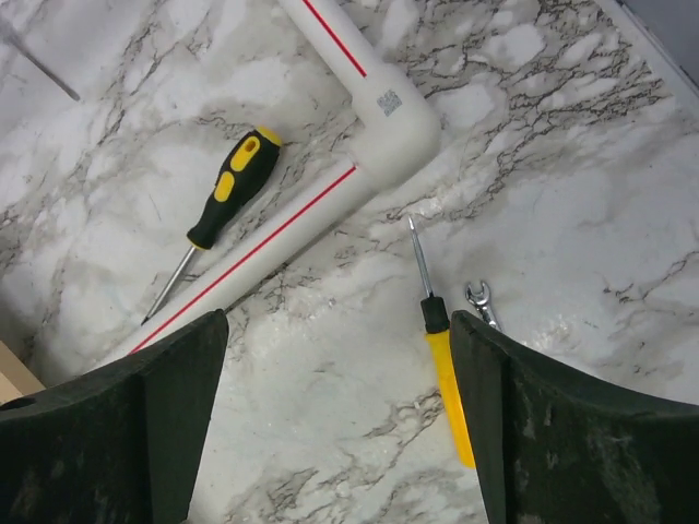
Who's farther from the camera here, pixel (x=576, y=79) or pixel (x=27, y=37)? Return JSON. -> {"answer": "pixel (x=27, y=37)"}
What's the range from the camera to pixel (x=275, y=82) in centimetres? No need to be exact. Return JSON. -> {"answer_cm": 27}
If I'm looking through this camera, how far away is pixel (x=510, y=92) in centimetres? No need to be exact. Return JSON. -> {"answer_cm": 24}
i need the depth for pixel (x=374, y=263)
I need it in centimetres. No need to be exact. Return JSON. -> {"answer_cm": 26}
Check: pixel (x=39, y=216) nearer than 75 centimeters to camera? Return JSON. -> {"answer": true}
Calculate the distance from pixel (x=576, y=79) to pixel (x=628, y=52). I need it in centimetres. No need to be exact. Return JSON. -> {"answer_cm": 3}
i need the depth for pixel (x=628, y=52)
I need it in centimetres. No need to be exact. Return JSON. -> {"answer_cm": 23}
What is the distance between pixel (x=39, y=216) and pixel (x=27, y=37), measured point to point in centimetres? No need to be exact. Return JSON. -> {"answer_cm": 13}
